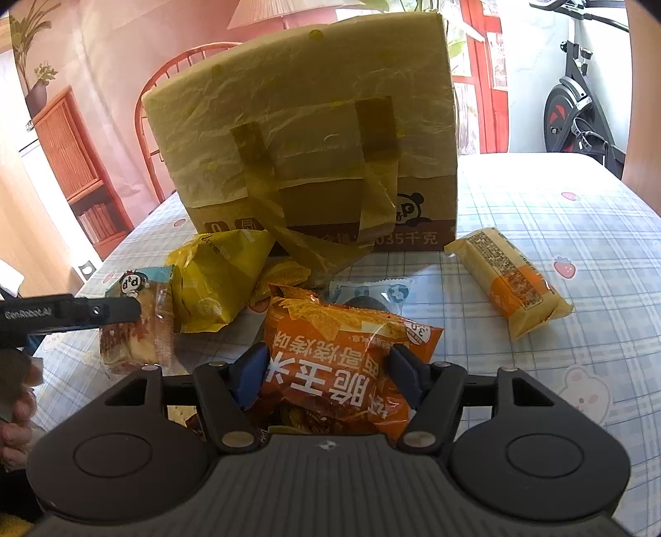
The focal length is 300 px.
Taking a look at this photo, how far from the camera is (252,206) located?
0.884ft

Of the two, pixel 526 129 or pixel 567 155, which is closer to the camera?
pixel 567 155

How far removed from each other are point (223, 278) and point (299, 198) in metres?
0.099

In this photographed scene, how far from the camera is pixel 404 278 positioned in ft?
0.882

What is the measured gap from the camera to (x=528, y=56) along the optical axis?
100.0 cm

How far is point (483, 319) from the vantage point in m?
0.214

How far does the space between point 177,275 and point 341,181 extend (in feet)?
0.517

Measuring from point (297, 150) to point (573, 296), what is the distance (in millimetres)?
268

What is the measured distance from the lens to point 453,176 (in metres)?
0.229

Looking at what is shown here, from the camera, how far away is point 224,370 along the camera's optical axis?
0.291 feet

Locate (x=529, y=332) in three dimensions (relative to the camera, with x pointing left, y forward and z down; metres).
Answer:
(-0.151, 0.192, 0.043)

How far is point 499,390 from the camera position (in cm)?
7.1

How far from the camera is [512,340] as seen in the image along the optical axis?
0.193 meters

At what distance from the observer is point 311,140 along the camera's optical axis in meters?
0.235

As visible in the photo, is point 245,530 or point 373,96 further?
point 373,96

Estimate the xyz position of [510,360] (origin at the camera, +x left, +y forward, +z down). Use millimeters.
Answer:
(-128, 182, 60)

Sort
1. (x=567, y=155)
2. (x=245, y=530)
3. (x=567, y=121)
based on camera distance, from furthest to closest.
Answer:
(x=567, y=121) > (x=567, y=155) > (x=245, y=530)

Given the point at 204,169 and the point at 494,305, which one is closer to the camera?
the point at 494,305

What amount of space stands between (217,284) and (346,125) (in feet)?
0.531

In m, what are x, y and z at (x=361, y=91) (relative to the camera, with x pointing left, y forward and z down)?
(-0.025, 0.198, -0.135)

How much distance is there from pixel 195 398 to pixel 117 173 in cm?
79.3

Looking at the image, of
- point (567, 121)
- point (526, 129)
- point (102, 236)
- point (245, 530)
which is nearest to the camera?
point (245, 530)

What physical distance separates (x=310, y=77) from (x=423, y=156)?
4.22 inches
